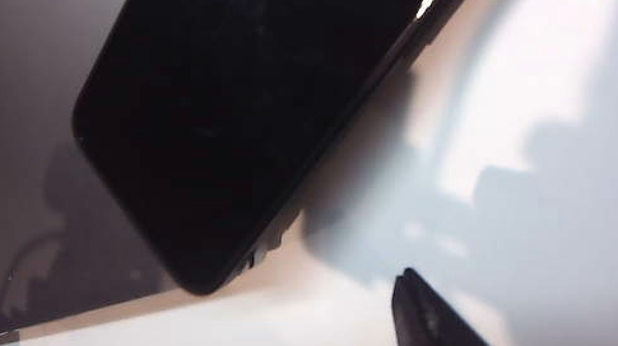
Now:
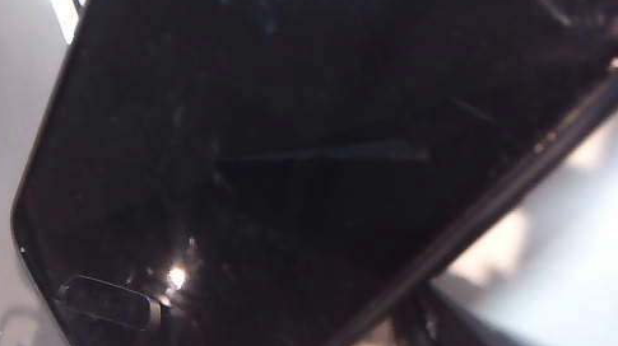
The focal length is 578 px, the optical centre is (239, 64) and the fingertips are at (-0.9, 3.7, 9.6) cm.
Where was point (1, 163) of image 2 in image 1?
[39, 103]
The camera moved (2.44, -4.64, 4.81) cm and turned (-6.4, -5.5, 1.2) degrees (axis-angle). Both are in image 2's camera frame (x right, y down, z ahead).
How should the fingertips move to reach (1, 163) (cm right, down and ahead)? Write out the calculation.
Same point in image 1: (39, 103)
Lens distortion: small
With the camera's turn undone = (39, 103) rotated by (6.4, 5.5, -1.2) degrees = (100, 42)
Parallax in y = 42 - 163 = -121 px
Pixels from centre = 42 - 64 = -22 px
Depth = (focal length × move down - pixels from centre × move ahead) / parallax = (578 × (-4.64) - (-22) × 4.81) / (-121) = (-2681.92 - (-105.82)) / (-121) = -2576.1 / (-121) = 21.3 cm
Right of the camera = (x - centre x) × depth / focal length = (1 - 239) × 21.3 / 578 = -8.8 cm
Down from the camera = (y - centre y) × depth / focal length = (163 - 64) × 21.3 / 578 = 3.6 cm
Offset = (right, down, depth) - fingertips = (-8.8, 3.6, 21.3) - (-0.9, 3.7, 9.6) = (-7.9, -0.1, 11.7) cm
Is that point where the fingertips would close? no
